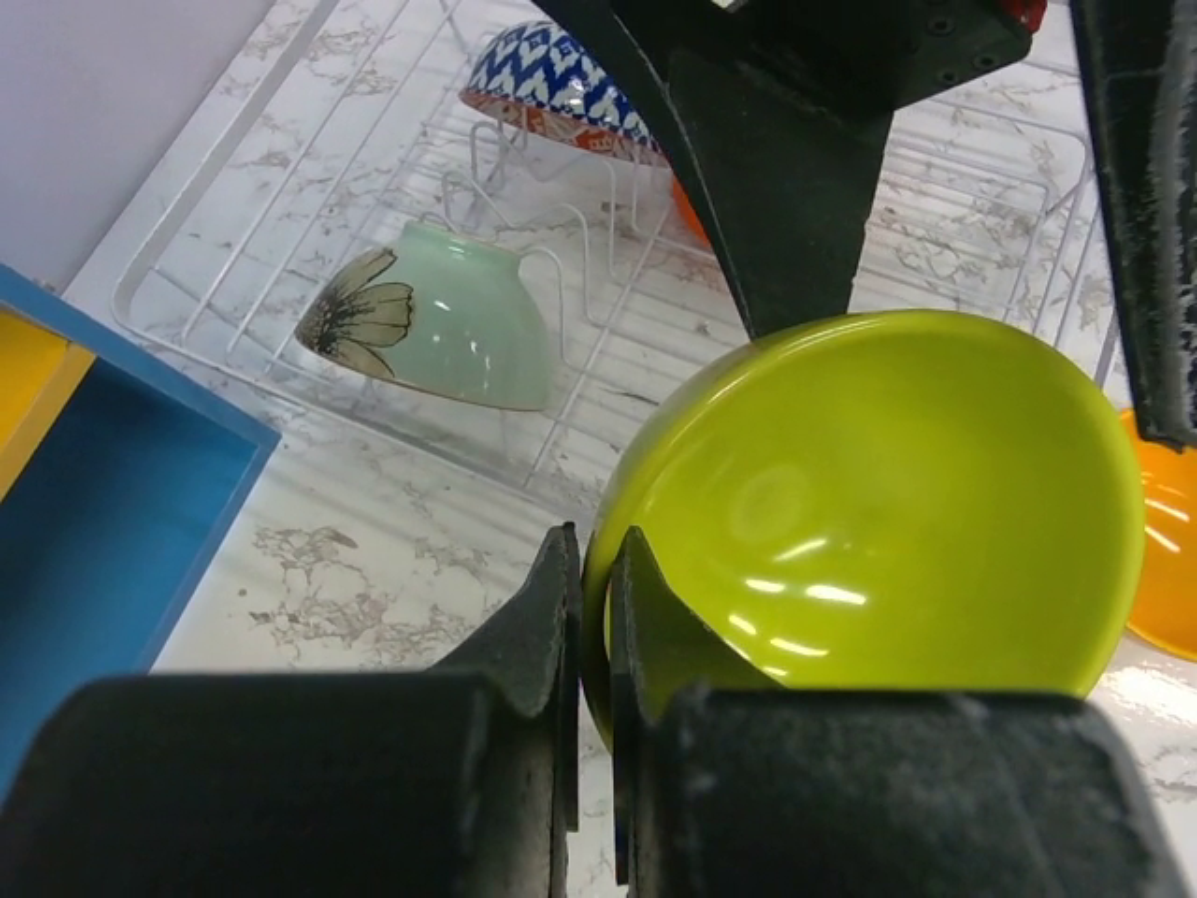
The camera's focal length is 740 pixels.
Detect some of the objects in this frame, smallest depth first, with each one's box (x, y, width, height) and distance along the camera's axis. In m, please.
pale green bowl: [296, 221, 258, 189], 0.292 m
white wire dish rack: [114, 0, 1008, 522], 0.418 m

